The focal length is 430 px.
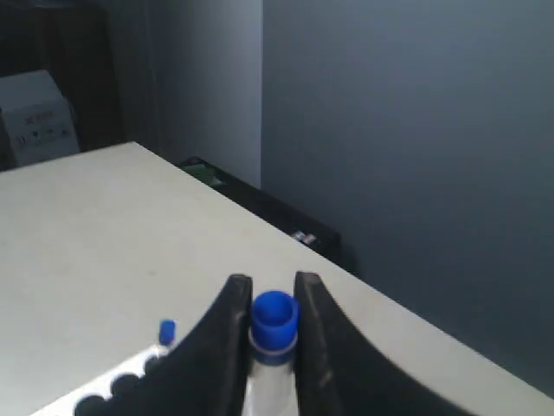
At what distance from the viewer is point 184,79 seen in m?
1.355

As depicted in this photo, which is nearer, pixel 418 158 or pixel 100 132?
pixel 418 158

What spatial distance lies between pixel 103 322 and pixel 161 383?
0.451 m

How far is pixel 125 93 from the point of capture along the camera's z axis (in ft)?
5.766

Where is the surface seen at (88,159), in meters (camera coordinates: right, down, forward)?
(-0.363, -0.059, 0.833)

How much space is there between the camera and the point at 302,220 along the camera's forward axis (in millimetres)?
1045

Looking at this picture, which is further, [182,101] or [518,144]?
[182,101]

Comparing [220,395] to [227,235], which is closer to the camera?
[220,395]

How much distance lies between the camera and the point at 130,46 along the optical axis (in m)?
1.583

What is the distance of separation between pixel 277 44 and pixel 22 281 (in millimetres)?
696

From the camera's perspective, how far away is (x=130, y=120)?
1.804m

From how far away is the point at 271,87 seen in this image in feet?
3.374

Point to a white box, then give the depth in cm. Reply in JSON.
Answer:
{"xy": [38, 131], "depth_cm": 146.9}

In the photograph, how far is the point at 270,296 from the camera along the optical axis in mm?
103

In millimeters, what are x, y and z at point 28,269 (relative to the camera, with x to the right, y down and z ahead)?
(-309, 100, 539)

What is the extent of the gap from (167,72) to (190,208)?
87.5 cm

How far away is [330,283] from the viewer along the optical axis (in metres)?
0.549

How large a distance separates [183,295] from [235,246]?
0.119m
